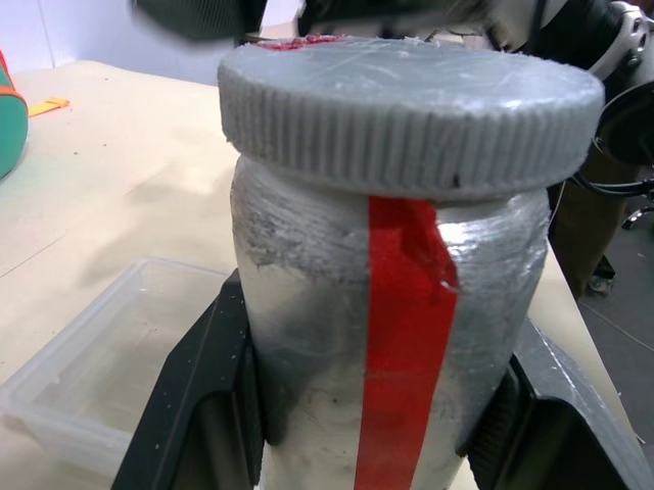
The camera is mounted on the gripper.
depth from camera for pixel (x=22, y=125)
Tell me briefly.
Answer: The camera is 0.383 meters from pixel (x=22, y=125).
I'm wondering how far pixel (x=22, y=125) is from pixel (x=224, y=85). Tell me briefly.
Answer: I'd say 0.439 meters.
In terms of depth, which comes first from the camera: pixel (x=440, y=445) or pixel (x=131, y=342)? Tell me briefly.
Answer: It's pixel (x=440, y=445).
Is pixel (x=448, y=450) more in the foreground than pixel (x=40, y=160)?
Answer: Yes.
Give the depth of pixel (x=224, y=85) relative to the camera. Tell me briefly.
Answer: About 0.057 meters from the camera.
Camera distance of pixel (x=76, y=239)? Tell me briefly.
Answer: Approximately 0.314 meters.
